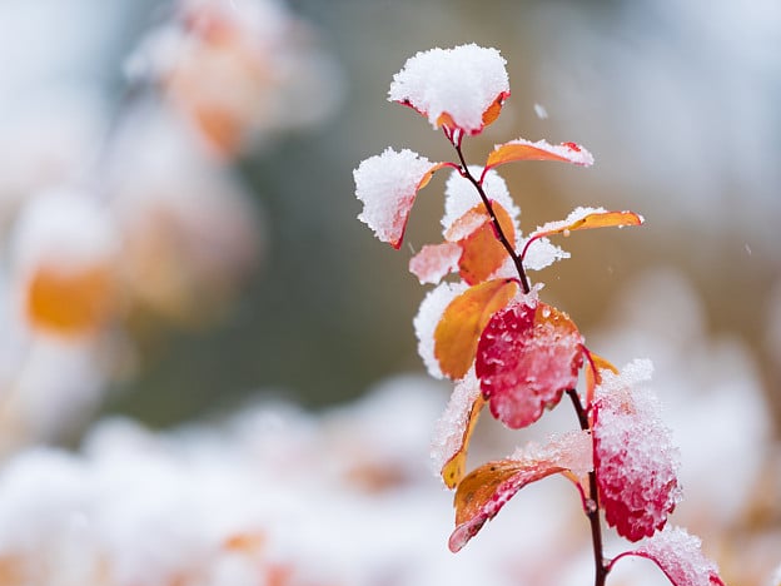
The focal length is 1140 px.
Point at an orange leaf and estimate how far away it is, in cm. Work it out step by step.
Location: (512, 480)
Edge pixels: (448, 541), (588, 437)
Span in the image = sqrt((588 - 448)^2 + (541 - 437)^2) = 174 px
Physical span ≈ 3.0 cm
Depth = focal length * physical span / span in the image = 1140 * 3.0 / 174 = 19.7 cm
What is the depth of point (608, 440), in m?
0.184
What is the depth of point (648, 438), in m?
0.185
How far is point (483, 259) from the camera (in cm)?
20.9
